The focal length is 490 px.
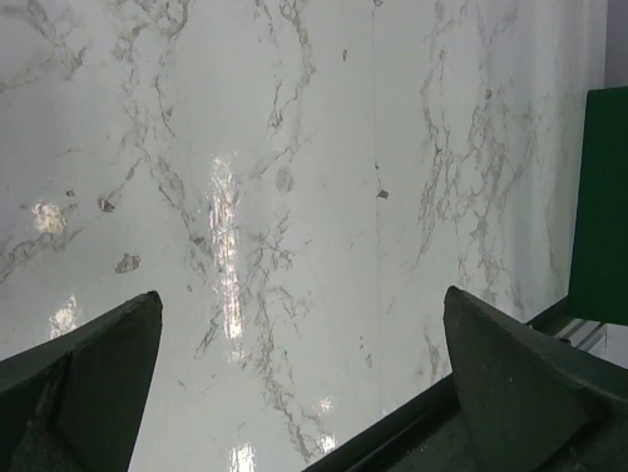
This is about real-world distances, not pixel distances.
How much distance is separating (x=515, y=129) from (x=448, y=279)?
17.4 cm

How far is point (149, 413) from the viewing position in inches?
8.25

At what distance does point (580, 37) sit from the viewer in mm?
584

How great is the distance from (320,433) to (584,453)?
23.9 centimetres

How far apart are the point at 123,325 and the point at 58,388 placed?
1.21 inches

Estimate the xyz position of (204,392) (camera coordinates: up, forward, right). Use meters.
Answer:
(-0.074, 0.230, -0.052)

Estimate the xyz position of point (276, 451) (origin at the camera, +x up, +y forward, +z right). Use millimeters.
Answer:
(-118, 267, -21)

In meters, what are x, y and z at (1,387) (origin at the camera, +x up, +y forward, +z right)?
(-0.025, 0.078, -0.051)

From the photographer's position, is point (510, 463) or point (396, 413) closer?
point (510, 463)

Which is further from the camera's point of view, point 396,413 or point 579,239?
point 579,239

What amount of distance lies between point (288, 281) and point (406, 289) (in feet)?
0.381

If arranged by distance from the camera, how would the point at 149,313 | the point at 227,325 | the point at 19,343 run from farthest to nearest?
the point at 227,325, the point at 19,343, the point at 149,313

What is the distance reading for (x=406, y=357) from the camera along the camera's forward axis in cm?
35.5

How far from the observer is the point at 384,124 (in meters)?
0.315

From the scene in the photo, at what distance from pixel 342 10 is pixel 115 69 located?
0.144 m

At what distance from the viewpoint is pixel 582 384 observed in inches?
3.02

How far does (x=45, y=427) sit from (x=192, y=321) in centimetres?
14.0

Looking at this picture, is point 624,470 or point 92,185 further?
point 92,185

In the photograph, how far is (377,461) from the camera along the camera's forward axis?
34.7cm

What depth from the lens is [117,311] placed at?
124 mm

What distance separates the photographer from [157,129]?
0.667 ft

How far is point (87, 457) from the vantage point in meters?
0.098

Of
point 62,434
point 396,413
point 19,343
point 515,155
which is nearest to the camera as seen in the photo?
point 62,434
